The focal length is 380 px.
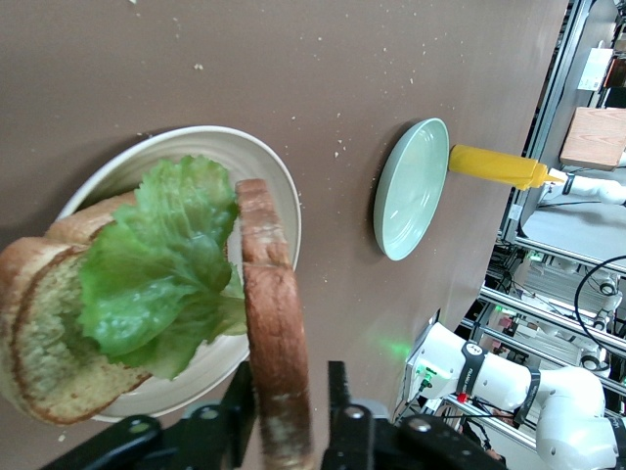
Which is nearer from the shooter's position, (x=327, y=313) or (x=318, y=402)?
(x=327, y=313)

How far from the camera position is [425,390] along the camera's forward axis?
3.159 ft

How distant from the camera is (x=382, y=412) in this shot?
130mm

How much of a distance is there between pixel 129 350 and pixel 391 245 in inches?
16.30

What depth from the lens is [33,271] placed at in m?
0.154

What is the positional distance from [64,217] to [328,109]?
23.8 cm

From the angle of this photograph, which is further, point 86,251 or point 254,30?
point 254,30

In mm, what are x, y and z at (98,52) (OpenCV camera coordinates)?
(-108, -92, 185)

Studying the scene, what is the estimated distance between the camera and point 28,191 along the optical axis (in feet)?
0.595

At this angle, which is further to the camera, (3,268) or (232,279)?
(232,279)

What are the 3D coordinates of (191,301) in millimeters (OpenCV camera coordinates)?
(-68, 34, 206)

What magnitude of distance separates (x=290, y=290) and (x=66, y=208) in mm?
128

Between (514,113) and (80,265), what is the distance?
3.676 ft

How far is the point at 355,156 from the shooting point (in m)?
0.411

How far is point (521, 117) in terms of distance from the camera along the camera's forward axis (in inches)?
43.64

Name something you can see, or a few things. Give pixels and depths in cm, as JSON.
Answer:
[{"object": "bottom bread slice", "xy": [49, 343], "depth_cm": 16.4}]

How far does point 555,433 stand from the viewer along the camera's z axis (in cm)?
78.0

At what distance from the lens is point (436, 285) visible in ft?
3.014
